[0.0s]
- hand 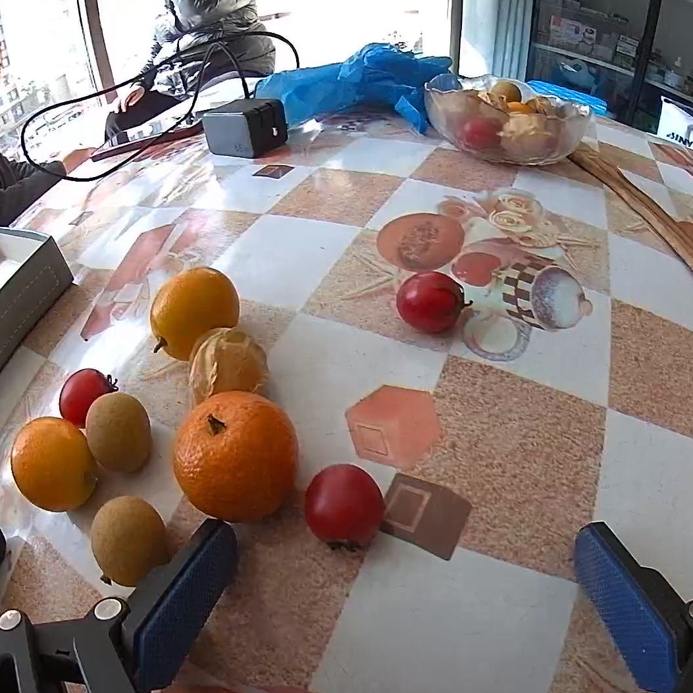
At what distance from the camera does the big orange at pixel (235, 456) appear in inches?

approximately 3.8 inches

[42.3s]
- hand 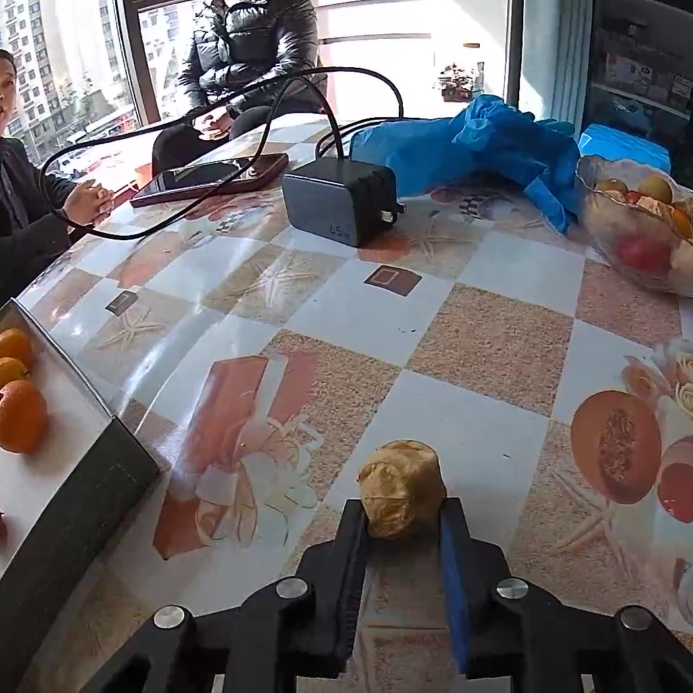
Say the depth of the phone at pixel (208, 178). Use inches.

approximately 12.2 inches

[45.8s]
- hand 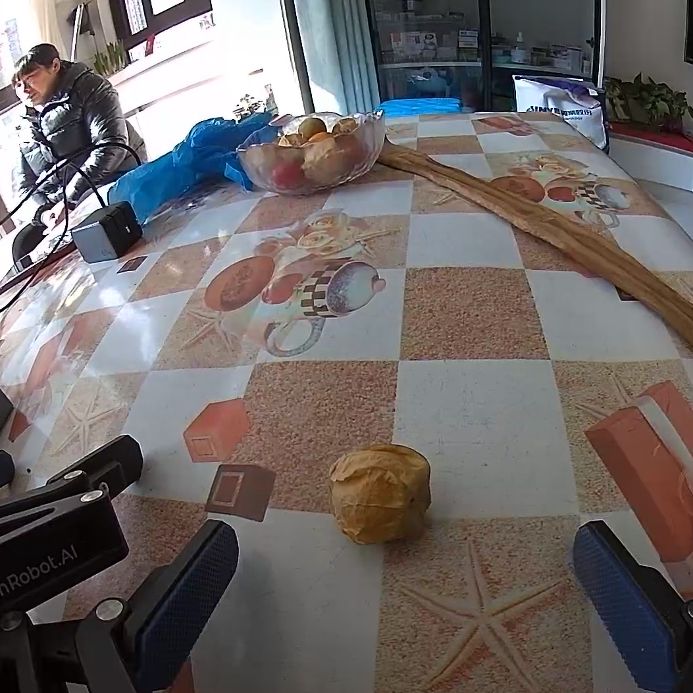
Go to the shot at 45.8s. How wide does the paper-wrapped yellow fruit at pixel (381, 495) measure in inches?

approximately 1.1 inches

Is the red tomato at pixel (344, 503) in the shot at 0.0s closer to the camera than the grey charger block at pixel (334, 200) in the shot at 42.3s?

yes

